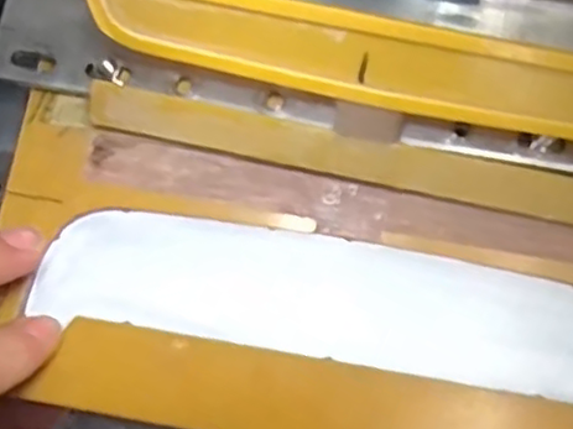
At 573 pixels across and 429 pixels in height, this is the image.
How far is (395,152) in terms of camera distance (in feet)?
0.783

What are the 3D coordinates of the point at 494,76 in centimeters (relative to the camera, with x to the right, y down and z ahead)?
(6.2, -4.1, 22.4)

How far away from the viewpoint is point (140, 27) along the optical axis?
232mm

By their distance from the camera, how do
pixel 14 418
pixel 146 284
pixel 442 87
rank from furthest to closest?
pixel 14 418, pixel 146 284, pixel 442 87

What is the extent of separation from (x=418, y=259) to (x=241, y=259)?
5.7 centimetres

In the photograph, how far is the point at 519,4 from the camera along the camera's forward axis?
0.809 feet

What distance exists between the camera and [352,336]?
9.60 inches

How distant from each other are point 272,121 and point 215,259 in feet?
0.157

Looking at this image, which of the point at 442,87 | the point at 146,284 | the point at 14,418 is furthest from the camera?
the point at 14,418

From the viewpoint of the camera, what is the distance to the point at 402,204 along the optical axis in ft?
0.819

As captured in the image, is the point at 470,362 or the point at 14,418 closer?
the point at 470,362

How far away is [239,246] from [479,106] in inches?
3.44

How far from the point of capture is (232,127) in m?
0.243

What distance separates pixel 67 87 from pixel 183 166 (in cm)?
4.6

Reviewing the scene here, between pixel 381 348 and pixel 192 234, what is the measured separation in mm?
71

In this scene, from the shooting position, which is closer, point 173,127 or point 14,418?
point 173,127

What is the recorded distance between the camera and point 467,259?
0.802 ft

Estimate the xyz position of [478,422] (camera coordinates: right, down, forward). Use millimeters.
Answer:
(60, 65, 239)

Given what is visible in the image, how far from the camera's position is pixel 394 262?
0.807 ft

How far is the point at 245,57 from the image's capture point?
0.230m

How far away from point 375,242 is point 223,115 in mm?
63

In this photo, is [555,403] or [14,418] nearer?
[555,403]

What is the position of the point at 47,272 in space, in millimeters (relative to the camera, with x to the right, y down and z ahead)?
(-77, 19, 256)
